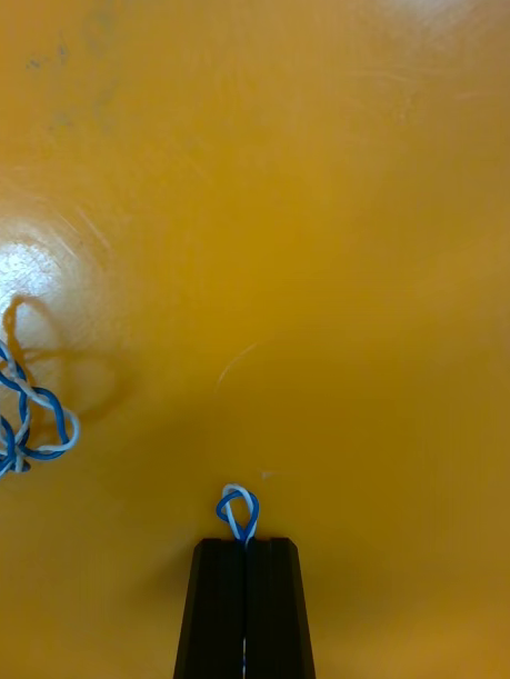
If you measured from the camera, how much farther would the spot at pixel [18, 536] be than the spot at pixel [199, 73] (centimetres)? Reply in plain English. Answer: The spot at pixel [18, 536] is farther from the camera than the spot at pixel [199, 73] by 2.8 cm.
Please report the distance between the lens and the spot at pixel [333, 641]. Give it in centimetres. Reply in plain English. Answer: The spot at pixel [333, 641] has a depth from the camera of 11.0 cm.
In this photo, does the spot at pixel [198, 491] lie less than 6.9 cm from the point the shot was taken from? Answer: Nope
What's the distance to the spot at pixel [228, 461] from the camera position (centimetres)? Reply in plain English. Answer: Relative to the camera, the spot at pixel [228, 461] sits at a depth of 9.1 cm.
